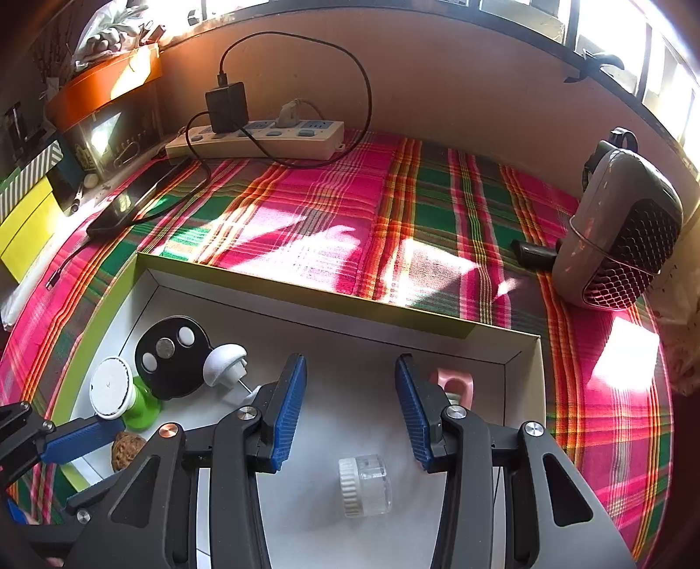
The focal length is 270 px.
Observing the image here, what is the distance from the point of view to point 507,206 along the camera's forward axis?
24.0cm

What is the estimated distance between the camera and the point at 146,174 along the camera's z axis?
259 mm

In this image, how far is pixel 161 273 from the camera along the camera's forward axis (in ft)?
0.48

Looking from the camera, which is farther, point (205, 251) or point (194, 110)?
point (194, 110)

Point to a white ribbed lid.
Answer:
(350,487)

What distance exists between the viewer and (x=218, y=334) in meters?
0.14

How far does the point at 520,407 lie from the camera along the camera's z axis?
10.6cm

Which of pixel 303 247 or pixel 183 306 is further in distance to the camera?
pixel 303 247

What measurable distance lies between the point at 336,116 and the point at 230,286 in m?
0.33

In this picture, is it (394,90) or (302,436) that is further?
(394,90)

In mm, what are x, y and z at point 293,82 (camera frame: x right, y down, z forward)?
(-81, -311, 303)

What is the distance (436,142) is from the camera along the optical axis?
326 millimetres

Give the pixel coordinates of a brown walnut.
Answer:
(127, 455)

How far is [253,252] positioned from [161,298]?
0.247ft

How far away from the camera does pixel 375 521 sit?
90 millimetres

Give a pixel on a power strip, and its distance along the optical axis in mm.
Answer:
(261, 136), 265 mm

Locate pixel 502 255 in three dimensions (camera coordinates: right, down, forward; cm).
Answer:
(12.6, -3.1, 19.4)

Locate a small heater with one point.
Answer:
[621, 245]

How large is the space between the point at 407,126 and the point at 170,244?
331 mm

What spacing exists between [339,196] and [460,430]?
206 mm

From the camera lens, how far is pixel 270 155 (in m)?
0.26
